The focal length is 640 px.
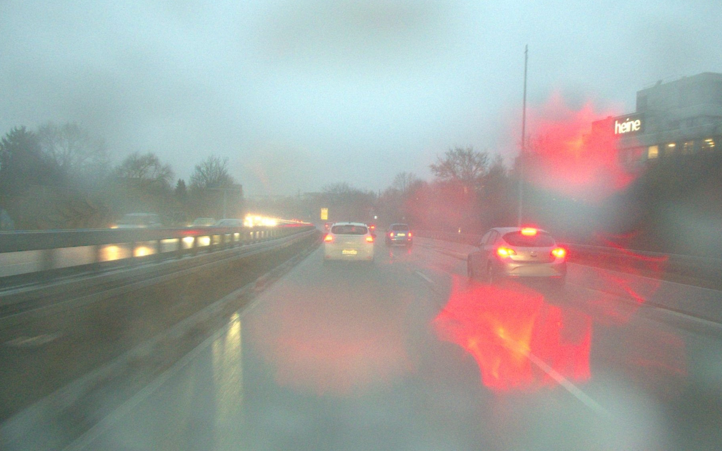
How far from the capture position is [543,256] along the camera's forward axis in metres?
14.2

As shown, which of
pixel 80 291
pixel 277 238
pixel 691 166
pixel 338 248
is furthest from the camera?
pixel 277 238

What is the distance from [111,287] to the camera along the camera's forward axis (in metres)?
8.24

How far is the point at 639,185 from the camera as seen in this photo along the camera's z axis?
31821 millimetres

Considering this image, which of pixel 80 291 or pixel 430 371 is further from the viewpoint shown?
pixel 80 291

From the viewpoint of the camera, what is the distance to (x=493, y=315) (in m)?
14.2

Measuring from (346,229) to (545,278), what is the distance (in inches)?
310

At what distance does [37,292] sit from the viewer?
624 cm

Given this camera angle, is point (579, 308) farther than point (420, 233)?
No

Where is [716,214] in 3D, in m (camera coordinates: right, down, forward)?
(14.28, -0.42, 25.59)

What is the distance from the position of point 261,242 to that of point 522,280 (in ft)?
38.4

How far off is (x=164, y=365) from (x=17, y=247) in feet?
5.95

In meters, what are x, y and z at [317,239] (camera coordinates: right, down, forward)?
(-1.40, 0.43, 20.50)

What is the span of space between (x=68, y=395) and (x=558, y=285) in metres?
10.9

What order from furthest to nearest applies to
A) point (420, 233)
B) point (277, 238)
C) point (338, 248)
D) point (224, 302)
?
point (420, 233)
point (277, 238)
point (338, 248)
point (224, 302)

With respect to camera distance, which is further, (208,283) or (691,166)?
(691,166)

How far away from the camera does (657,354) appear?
26.0 feet

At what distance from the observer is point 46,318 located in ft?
21.6

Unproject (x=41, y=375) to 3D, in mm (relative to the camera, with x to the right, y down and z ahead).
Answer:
(-2927, 1311, 5988)

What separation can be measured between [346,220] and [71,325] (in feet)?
41.7

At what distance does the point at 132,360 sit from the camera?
273 inches

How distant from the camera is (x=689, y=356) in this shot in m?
7.51

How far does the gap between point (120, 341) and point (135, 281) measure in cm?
154
